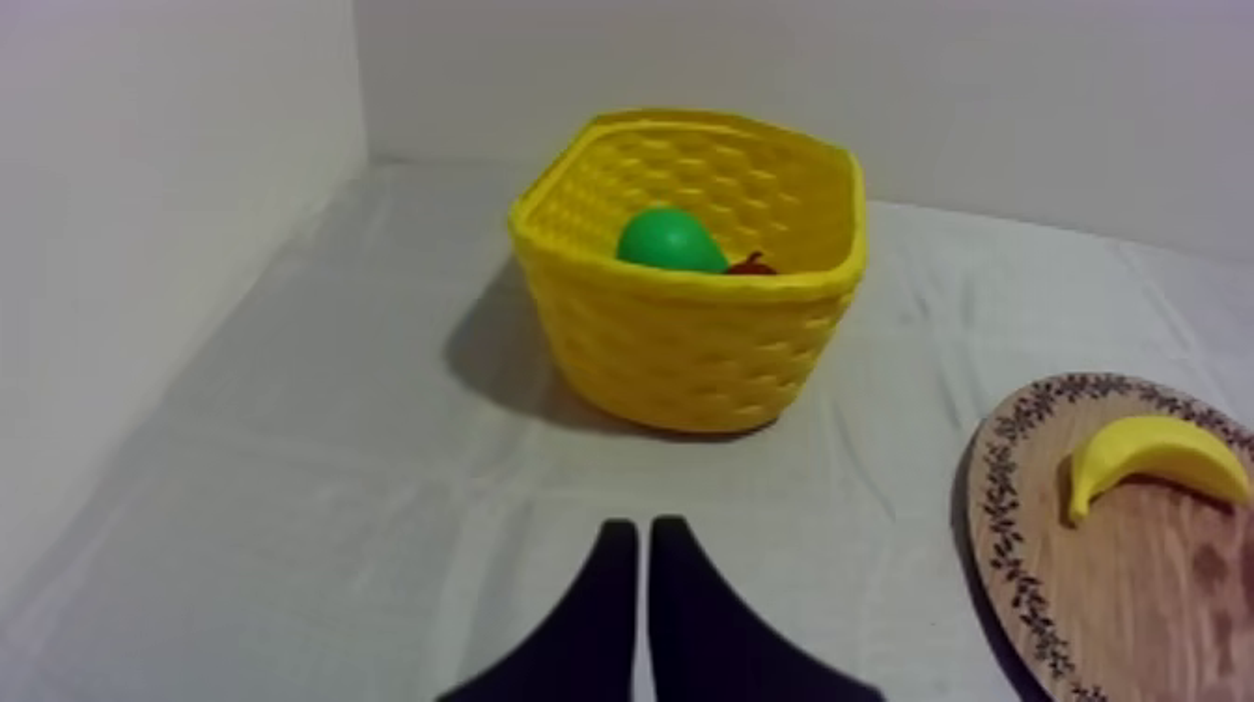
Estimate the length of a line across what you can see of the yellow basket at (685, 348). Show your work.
True span ≈ 16.6 cm
Opposite edges: (525, 271), (863, 271)
Apparent span = 863 - 525 = 338 px
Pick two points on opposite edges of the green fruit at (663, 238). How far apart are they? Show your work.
True span ≈ 5.7 cm
Opposite edges: (621, 235), (712, 242)
Apparent span = sqrt((712 - 621)^2 + (242 - 235)^2) = 91 px
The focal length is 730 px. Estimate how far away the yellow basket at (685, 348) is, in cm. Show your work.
Depth = focal length * true span / apparent span = 730 * 16.6 / 338 = 35.9 cm
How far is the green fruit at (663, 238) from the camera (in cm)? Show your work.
Depth = focal length * true span / apparent span = 730 * 5.7 / 91 = 45.7 cm
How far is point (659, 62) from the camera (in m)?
0.609
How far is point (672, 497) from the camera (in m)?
0.361
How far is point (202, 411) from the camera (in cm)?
39.9
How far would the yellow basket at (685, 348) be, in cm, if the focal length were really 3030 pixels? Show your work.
Depth = focal length * true span / apparent span = 3030 * 16.6 / 338 = 148.8 cm
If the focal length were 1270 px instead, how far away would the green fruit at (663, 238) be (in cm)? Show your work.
Depth = focal length * true span / apparent span = 1270 * 5.7 / 91 = 79.5 cm
